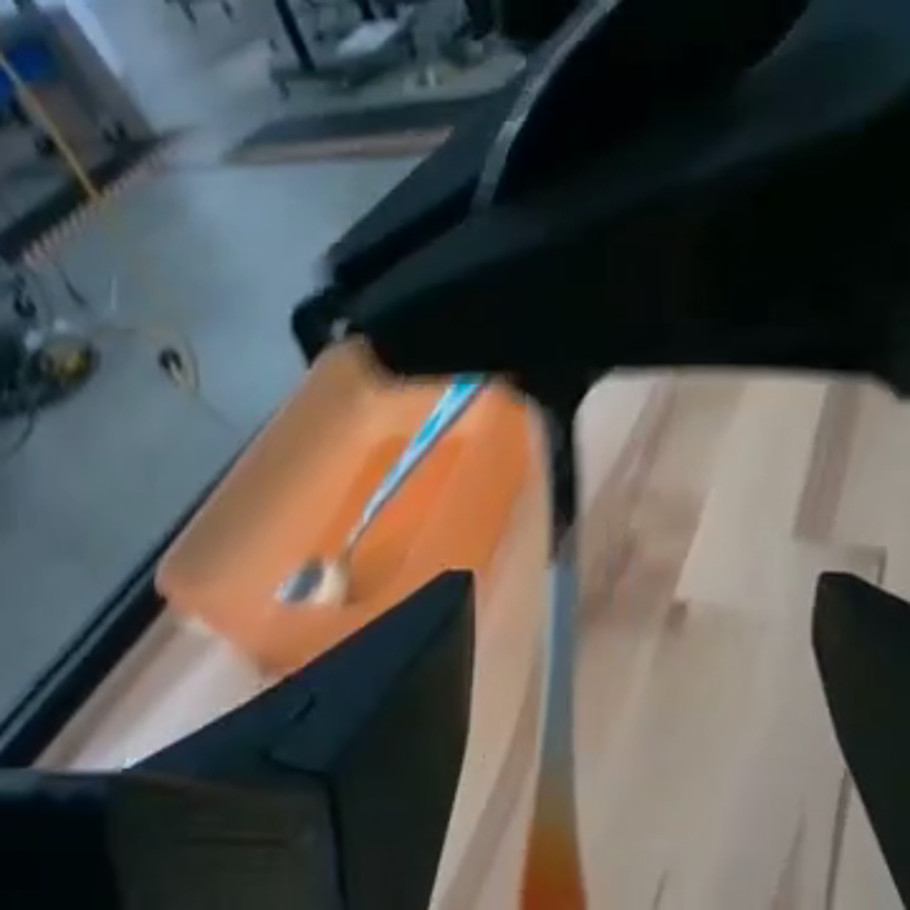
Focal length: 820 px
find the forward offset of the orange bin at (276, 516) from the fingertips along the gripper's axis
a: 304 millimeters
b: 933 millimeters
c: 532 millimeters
a
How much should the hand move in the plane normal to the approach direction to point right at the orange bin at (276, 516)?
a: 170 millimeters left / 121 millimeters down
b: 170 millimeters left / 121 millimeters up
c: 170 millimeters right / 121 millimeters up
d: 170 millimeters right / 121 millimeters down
a
